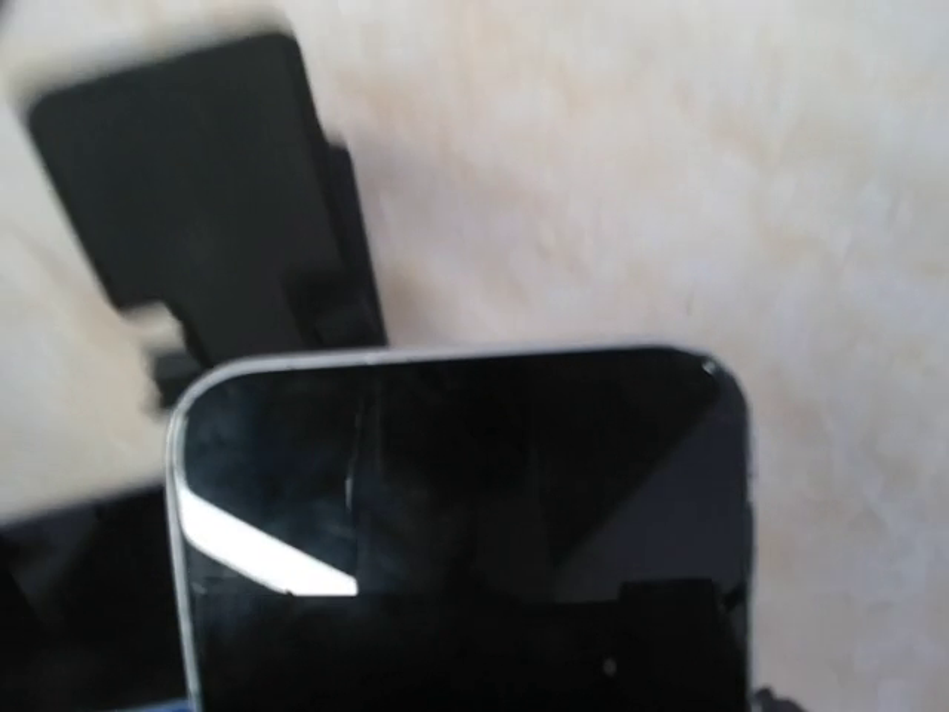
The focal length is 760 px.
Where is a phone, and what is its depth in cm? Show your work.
Pixel: (506, 527)
Endpoints: (172, 529), (752, 527)
Apparent size = √((752 - 172)² + (529 - 527)²) = 580 px
True size ≈ 7.1 cm
Depth = focal length × true size / apparent size = 760 × 7.1 / 580 = 9.3 cm
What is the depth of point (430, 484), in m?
0.087
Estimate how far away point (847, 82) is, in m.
0.293
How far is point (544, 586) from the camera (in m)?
0.087
